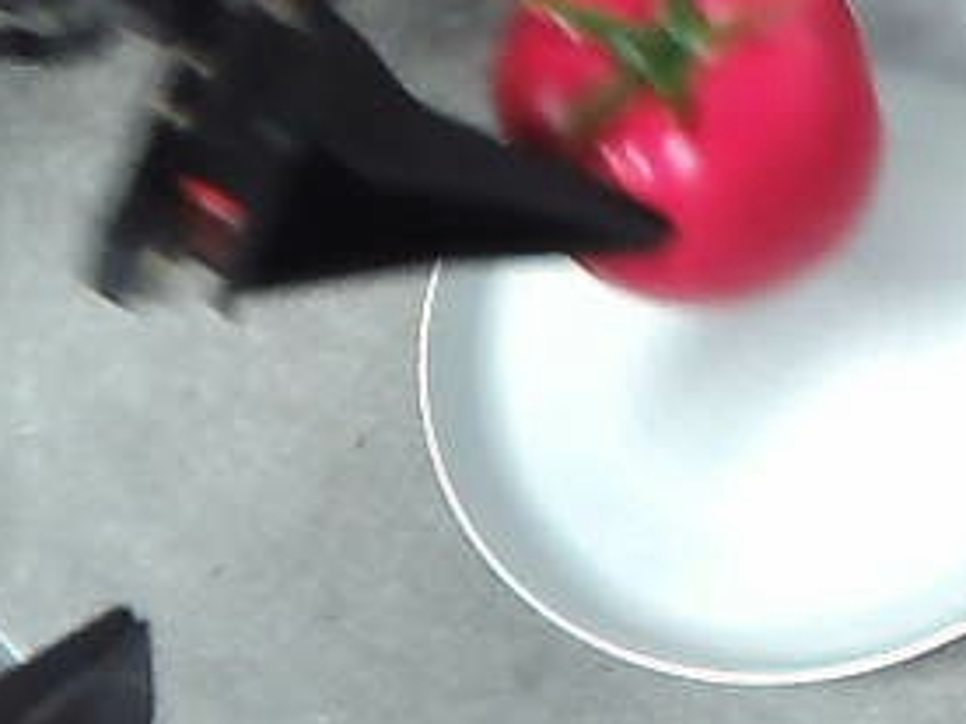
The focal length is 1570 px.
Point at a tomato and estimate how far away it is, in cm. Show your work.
Pixel: (680, 54)
Edges: (590, 168), (844, 6)
Size in the image = √((844 - 590)² + (168 - 6)²) = 301 px
Physical size ≈ 5.6 cm
Distance from the camera = focal length × physical size / size in the image = 1570 × 5.6 / 301 = 29.2 cm
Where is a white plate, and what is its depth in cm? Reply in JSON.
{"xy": [803, 480], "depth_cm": 36.4}
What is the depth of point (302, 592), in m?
0.400
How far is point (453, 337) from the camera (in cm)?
40.4
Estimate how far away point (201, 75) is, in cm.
26.0
